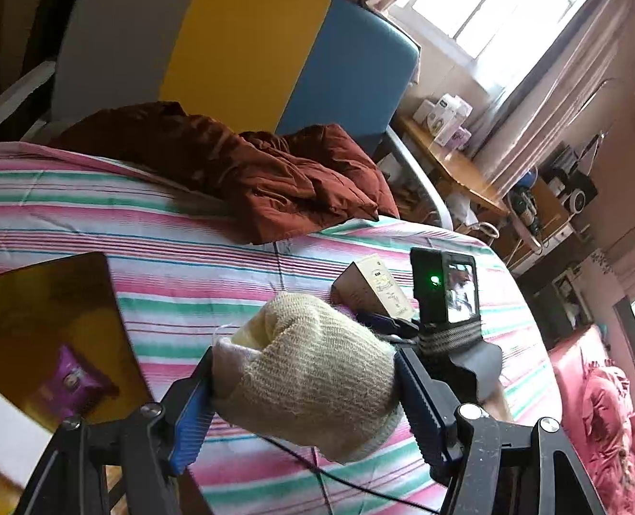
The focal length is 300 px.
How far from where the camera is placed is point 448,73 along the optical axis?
1.136m

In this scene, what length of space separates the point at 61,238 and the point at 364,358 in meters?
0.335

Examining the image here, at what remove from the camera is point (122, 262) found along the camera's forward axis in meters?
0.260

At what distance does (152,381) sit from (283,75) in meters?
0.836

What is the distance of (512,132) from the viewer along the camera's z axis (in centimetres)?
123.9

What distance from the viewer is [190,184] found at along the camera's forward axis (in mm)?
351

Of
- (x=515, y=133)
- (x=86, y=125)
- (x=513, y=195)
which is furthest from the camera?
(x=513, y=195)

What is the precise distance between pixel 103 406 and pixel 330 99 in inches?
36.87

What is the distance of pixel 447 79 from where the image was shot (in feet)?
3.804

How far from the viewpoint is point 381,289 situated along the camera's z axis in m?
0.353

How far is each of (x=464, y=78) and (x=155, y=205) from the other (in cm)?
153.0

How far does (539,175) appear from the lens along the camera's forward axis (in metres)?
1.807

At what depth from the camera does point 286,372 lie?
86 mm

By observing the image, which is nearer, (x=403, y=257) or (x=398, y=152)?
(x=403, y=257)

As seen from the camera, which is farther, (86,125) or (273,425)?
(86,125)

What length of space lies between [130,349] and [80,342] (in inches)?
3.15

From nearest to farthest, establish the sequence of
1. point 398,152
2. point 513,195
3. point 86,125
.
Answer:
point 86,125, point 398,152, point 513,195

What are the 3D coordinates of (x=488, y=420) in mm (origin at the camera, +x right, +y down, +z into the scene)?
(47, 43, 61)

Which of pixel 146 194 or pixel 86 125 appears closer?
pixel 146 194

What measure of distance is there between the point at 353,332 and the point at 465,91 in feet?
5.336

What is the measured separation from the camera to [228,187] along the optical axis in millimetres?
344

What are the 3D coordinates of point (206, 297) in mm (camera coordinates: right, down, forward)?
(-114, 41, 286)

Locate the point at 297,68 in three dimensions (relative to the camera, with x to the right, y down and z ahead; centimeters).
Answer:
(-5.4, -56.1, 73.8)
